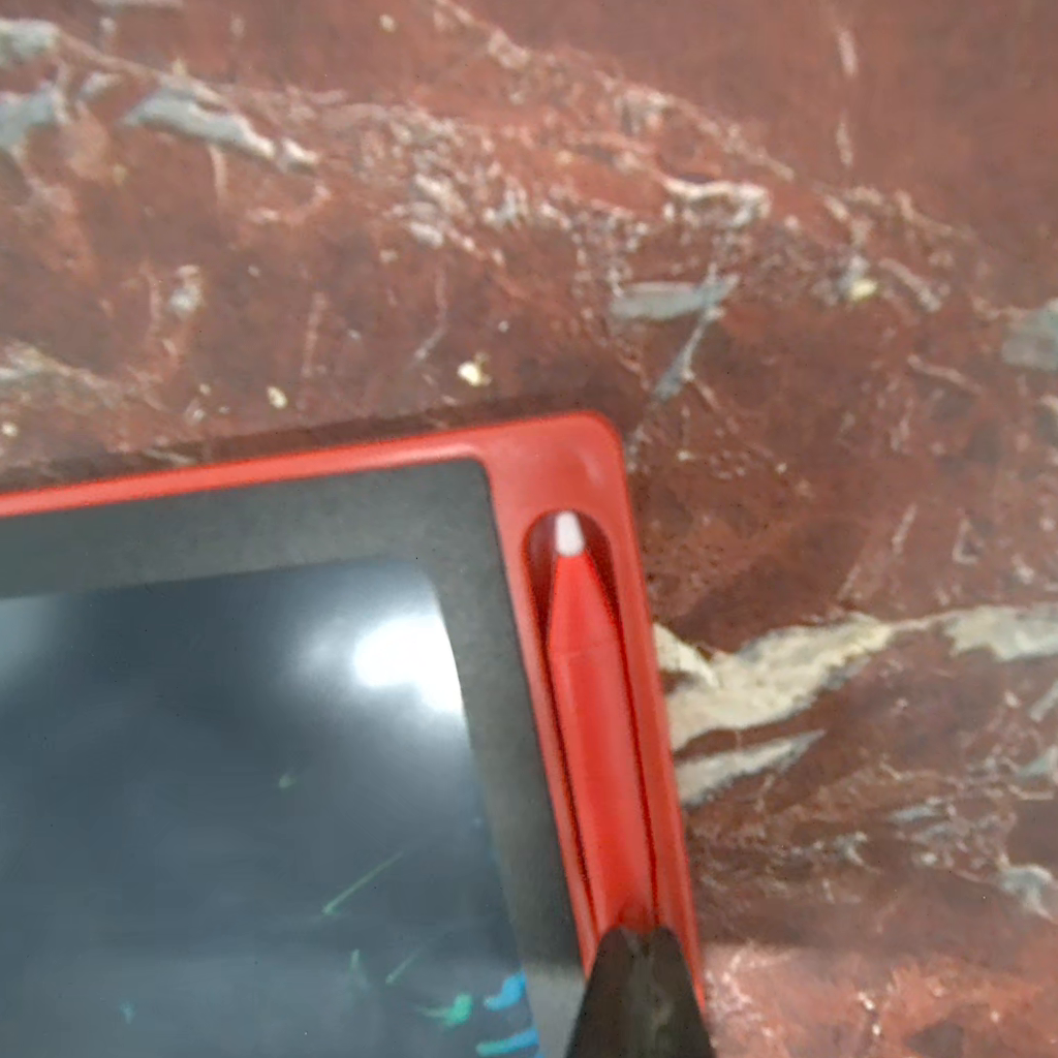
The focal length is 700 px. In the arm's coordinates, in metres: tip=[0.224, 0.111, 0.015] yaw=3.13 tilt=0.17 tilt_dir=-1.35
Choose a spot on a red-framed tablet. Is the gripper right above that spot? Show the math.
Red-framed tablet: pixel (88, 772)
Spot straight below the gripper: (640, 919)
Gap right in the image ~ -0.075 m
Gap up in the image ~ 0.023 m
Image right, in the arm's axes = (cos(yaw), sin(yaw)) = (cos(3.13), sin(3.13)) = (-1.000, 0.012)
Image up, in the arm's axes = (-sin(yaw), cos(yaw)) = (-0.012, -1.000)
Move = gap right * image right + gap up * image up = -0.075 * (-1.000, 0.012) + 0.023 * (-0.012, -1.000) = (0.075, -0.024) m
New position = tip + move = (0.224, 0.111) + (0.075, -0.024) = (0.299, 0.087) m
Length of the move = sqrt(0.075**2 + (-0.024)**2) = 0.079 m
Lined up (within 0.02 m)? 0.079 >= 0.02, so no
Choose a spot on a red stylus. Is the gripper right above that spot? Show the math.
Red stylus: pixel (593, 707)
Spot straight below the gripper: (640, 919)
Gap right in the image ~ -0.005 m
Gap up in the image ~ 0.036 m
Image right, in the arm's axes = (cos(yaw), sin(yaw)) = (cos(3.13), sin(3.13)) = (-1.000, 0.012)
Image up, in the arm's axes = (-sin(yaw), cos(yaw)) = (-0.012, -1.000)
Move = gap right * image right + gap up * image up = -0.005 * (-1.000, 0.012) + 0.036 * (-0.012, -1.000) = (0.005, -0.036) m
New position = tip + move = (0.224, 0.111) + (0.005, -0.036) = (0.229, 0.075) m
Length of the move = sqrt(0.005**2 + (-0.036)**2) = 0.036 m
Lined up (within 0.02 m)? 0.036 >= 0.02, so no
